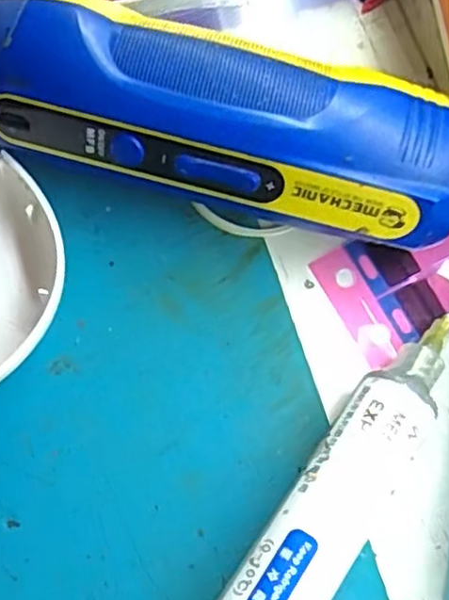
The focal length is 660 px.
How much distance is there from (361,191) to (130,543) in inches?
3.50

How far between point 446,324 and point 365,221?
0.03 meters

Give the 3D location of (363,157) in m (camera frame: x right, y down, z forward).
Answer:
(0.027, -0.028, 0.138)

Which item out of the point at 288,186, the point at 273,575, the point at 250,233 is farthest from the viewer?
the point at 250,233

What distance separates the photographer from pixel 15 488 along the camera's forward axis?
0.14 meters

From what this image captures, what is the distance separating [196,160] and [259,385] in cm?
5.3

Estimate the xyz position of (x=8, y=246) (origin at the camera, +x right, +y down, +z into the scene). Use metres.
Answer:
(-0.052, -0.012, 0.156)

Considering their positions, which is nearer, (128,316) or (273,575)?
(273,575)

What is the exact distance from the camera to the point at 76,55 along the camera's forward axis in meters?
0.14

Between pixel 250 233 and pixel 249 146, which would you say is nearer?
pixel 249 146

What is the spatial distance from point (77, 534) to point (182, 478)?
26mm

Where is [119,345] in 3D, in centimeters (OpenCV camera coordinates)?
(-2.5, 1.1, 15.4)

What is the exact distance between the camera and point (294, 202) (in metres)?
0.14

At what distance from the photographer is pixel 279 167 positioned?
0.457 feet

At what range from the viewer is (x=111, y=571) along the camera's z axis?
136 millimetres

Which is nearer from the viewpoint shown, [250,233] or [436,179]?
[436,179]

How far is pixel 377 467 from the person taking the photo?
134 millimetres

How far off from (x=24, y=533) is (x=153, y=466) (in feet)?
0.10

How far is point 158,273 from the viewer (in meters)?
0.16

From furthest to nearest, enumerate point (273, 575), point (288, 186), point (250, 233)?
1. point (250, 233)
2. point (288, 186)
3. point (273, 575)

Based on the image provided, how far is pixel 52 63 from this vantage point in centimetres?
13.6

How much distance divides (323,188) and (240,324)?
0.04m

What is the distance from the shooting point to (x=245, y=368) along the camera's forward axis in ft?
0.51
